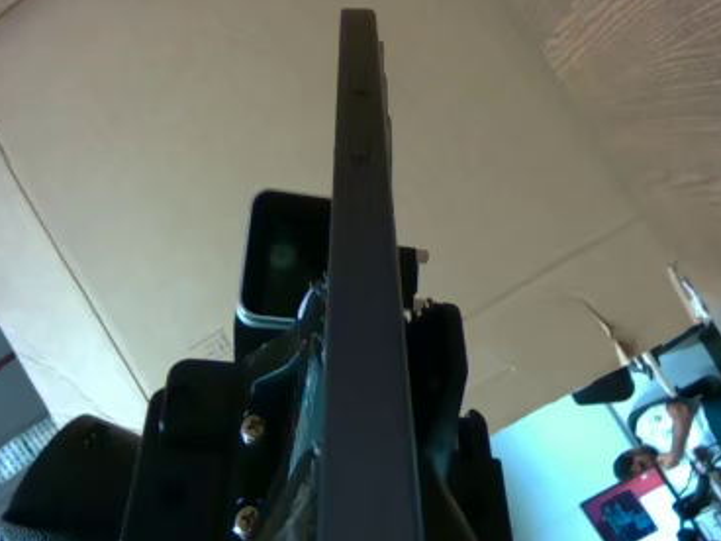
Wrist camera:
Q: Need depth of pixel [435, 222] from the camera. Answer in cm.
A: Approximately 76.5 centimetres.
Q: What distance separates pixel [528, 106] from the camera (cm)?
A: It's about 73.3 centimetres away.
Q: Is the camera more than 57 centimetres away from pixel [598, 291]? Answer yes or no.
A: yes
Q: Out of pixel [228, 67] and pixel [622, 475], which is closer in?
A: The nearer one is pixel [228, 67].
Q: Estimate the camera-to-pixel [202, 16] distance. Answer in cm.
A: Roughly 72.8 centimetres from the viewpoint.
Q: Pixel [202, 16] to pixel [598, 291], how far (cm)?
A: Best guess: 57.4 centimetres.
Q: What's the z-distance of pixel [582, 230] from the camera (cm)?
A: The camera is 76.0 centimetres from pixel [582, 230].
